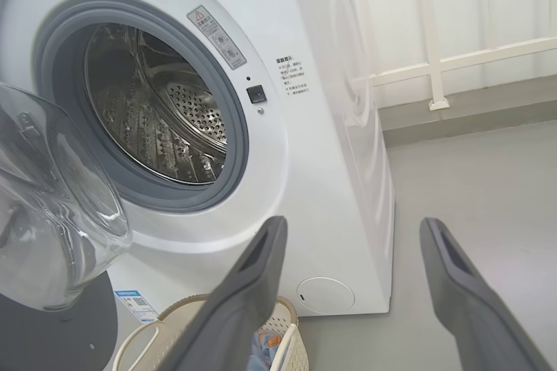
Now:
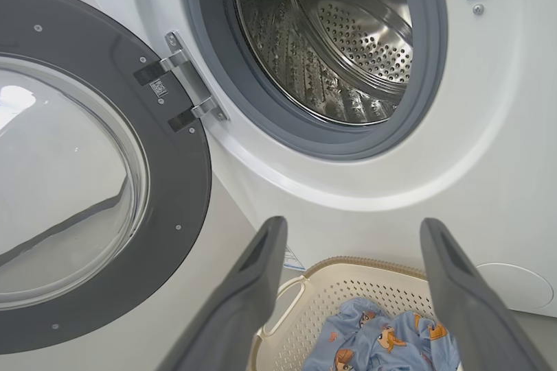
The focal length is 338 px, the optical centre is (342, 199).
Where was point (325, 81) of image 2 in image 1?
[176, 148]
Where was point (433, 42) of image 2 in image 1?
[238, 130]
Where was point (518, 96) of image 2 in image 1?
[292, 162]
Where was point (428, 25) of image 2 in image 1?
[232, 120]
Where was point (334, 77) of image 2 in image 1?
[186, 144]
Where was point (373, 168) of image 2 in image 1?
[212, 216]
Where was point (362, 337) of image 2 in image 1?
hidden
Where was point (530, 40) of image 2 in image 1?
[290, 130]
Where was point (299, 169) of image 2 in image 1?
[150, 223]
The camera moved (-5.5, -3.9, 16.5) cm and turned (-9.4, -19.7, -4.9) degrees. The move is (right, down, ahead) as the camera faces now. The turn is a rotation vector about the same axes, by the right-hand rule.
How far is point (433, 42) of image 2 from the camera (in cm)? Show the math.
In image 1: (238, 130)
Lens distortion: small
With the camera's turn undone = (238, 130) rotated by (9.4, 19.7, 4.9) degrees = (364, 70)
Shift in x = 364 − 433 = -69 px
Pixels from centre = 364 − 342 = 22 px
Depth = (focal length × move right − pixels from centre × move ahead) / shift = (338 × (-5.5) − 22 × 16.5) / (-69) = (-1859 − 363) / (-69) = -2222 / (-69) = 32.2 cm
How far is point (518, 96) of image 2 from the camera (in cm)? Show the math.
In image 1: (292, 162)
Lens distortion: small
With the camera's turn undone = (292, 162) rotated by (9.4, 19.7, 4.9) degrees = (416, 104)
Shift in x = 416 − 518 = -102 px
Pixels from centre = 416 − 342 = 74 px
Depth = (focal length × move right − pixels from centre × move ahead) / shift = (338 × (-5.5) − 74 × 16.5) / (-102) = (-1859 − 1221) / (-102) = -3080 / (-102) = 30.2 cm
